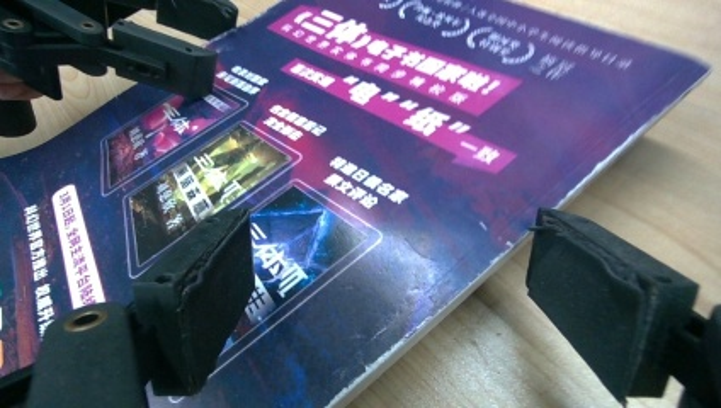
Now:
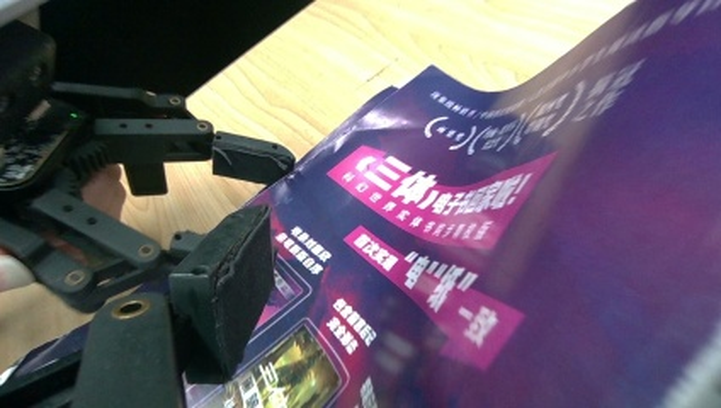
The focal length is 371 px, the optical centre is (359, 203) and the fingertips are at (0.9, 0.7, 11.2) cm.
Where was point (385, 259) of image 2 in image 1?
[321, 78]
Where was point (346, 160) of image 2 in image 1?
[285, 16]
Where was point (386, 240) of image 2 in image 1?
[321, 66]
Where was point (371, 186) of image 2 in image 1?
[307, 32]
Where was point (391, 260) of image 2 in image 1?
[328, 80]
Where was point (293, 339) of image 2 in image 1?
[228, 135]
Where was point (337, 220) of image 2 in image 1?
[275, 57]
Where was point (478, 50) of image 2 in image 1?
out of view
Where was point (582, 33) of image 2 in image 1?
out of view
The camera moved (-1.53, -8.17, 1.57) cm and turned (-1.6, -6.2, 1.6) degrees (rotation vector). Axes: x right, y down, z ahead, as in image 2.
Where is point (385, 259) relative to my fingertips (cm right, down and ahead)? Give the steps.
Same point in image 1: (321, 78)
Lens distortion: small
Corrected for the turn = (321, 78) rotated by (1.6, 6.2, -1.6) degrees = (357, 68)
Parallax in y = 68 - 259 = -191 px
Pixels from centre = 68 - 203 = -135 px
Depth = (focal length * move down - pixels from centre * move ahead) / parallax = (371 * (-8.17) - (-135) * 1.57) / (-191) = (-3031.07 - (-211.95)) / (-191) = -2819.12 / (-191) = 14.8 cm
Right of the camera = (x - centre x) * depth / focal length = (385 - 359) * 14.8 / 371 = 1.0 cm
Down from the camera = (y - centre y) * depth / focal length = (259 - 203) * 14.8 / 371 = 2.2 cm
Offset = (right, down, depth) - fingertips = (1.0, 2.2, 14.8) - (0.9, 0.7, 11.2) = (0.1, 1.5, 3.6) cm
Between the fingers? no
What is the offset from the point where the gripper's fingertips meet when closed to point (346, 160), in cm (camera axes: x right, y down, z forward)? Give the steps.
Same point in image 1: (285, 16)
Lens distortion: small
Corrected for the turn = (285, 16) rotated by (1.6, 6.2, -1.6) degrees = (320, 8)
Parallax in y = 8 - 160 = -152 px
Pixels from centre = 8 - 203 = -195 px
Depth = (focal length * move down - pixels from centre * move ahead) / parallax = (371 * (-8.17) - (-195) * 1.57) / (-152) = (-3031.07 - (-306.15)) / (-152) = -2724.92 / (-152) = 17.9 cm
Right of the camera = (x - centre x) * depth / focal length = (346 - 359) * 17.9 / 371 = -0.6 cm
Down from the camera = (y - centre y) * depth / focal length = (160 - 203) * 17.9 / 371 = -2.1 cm
Offset = (right, down, depth) - fingertips = (-0.6, -2.1, 17.9) - (0.9, 0.7, 11.2) = (-1.5, -2.8, 6.7) cm
Between the fingers? no
